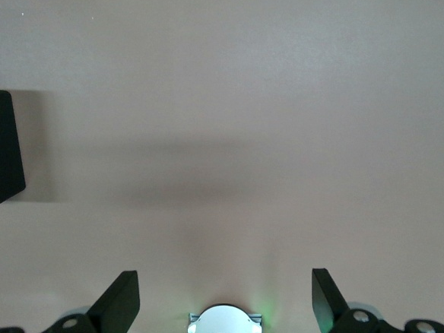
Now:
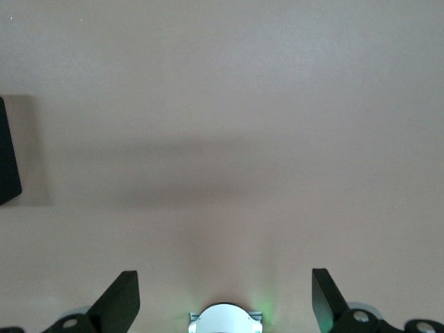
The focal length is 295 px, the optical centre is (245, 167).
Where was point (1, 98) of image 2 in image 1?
[9, 93]
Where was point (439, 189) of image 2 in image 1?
[441, 196]
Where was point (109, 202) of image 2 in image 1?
[113, 200]
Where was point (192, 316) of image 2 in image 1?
[192, 317]
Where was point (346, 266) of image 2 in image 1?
[347, 270]
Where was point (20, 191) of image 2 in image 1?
[24, 187]
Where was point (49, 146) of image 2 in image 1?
[55, 142]
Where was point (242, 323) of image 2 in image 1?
[242, 325]
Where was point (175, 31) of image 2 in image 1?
[185, 32]
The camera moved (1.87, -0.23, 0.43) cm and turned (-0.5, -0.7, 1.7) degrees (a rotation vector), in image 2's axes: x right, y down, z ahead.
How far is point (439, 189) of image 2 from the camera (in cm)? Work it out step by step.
In image 1: (441, 196)
Lens distortion: small
Without the rotation = (441, 196) rotated by (0.5, 0.7, -1.7) degrees = (447, 188)
Disparity in x = 447 − 439 = 8 px, too small to triangulate
Estimated depth ≈ 63.8 cm
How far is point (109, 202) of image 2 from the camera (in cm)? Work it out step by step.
In image 1: (113, 200)
Lens distortion: small
Without the rotation = (113, 200) rotated by (0.5, 0.7, -1.7) degrees = (118, 201)
Disparity in x = 118 − 109 = 9 px, too small to triangulate
Estimated depth ≈ 67.0 cm
